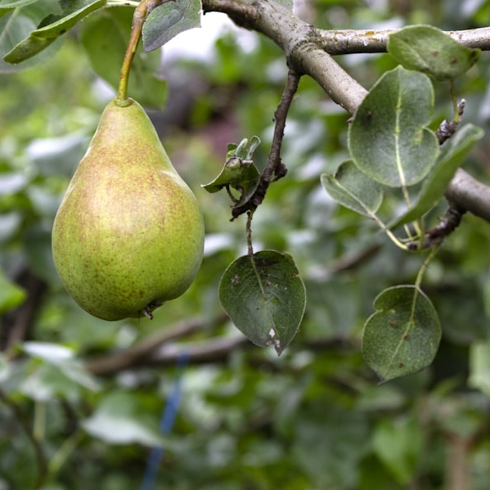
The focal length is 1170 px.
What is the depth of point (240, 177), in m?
0.515
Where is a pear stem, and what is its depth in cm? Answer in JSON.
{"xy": [137, 36], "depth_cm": 51.1}
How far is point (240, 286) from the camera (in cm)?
52.8
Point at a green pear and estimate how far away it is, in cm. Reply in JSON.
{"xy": [127, 221], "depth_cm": 50.6}
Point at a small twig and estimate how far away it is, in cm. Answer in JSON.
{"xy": [275, 150], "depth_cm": 51.2}
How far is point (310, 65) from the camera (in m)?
0.507
